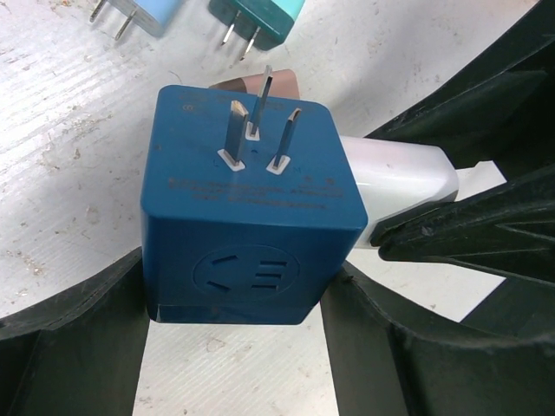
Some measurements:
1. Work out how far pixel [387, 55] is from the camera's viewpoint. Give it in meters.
About 0.259 meters.
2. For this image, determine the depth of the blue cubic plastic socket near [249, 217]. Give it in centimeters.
It's 9.2 centimeters away.
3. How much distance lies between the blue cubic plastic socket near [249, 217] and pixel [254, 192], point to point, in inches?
roughly 0.3 inches
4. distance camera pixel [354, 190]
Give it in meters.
About 0.107 meters from the camera.
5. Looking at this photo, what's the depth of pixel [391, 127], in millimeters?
It's about 146 millimeters away.
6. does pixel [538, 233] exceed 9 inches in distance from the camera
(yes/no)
no
